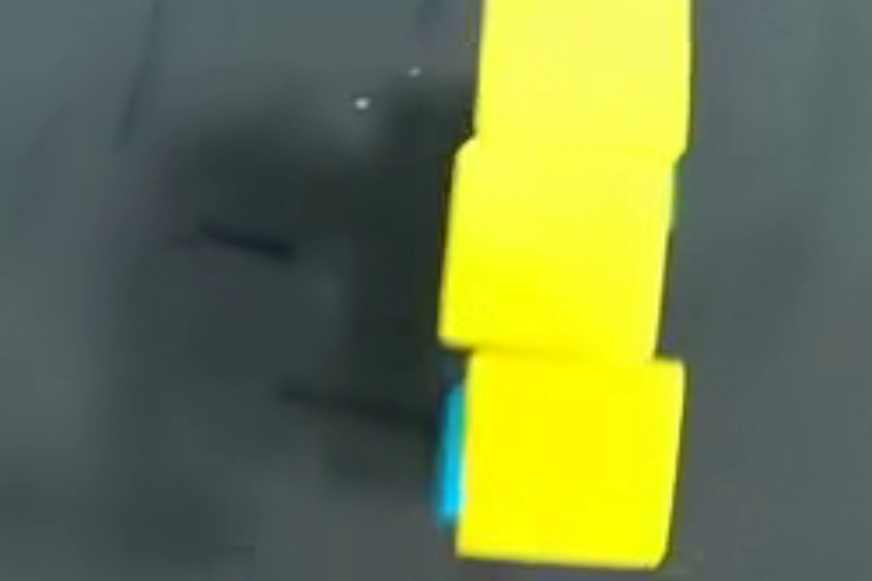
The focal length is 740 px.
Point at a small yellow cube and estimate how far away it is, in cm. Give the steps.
Location: (558, 236)
Endpoints: (450, 242), (662, 263)
Apparent size = √((662 - 450)² + (263 - 242)²) = 213 px
True size ≈ 3.1 cm
Depth = focal length × true size / apparent size = 740 × 3.1 / 213 = 10.8 cm
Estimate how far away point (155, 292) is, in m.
0.202
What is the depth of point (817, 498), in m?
0.183
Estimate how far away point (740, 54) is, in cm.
18.4
